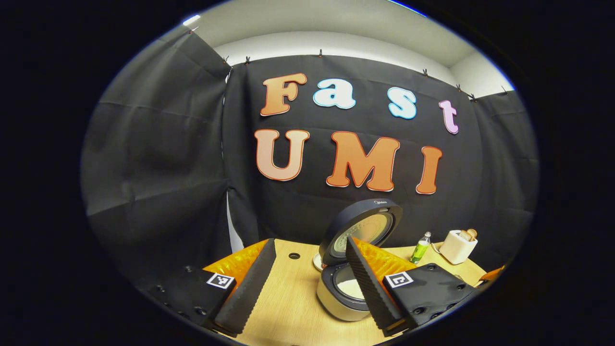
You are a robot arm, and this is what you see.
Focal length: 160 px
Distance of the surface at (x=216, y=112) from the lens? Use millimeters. 802
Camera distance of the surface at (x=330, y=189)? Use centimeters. 80.7
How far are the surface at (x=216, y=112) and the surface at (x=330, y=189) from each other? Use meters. 0.905
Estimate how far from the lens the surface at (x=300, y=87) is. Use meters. 0.783
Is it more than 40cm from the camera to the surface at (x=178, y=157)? Yes.
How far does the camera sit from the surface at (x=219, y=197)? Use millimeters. 840
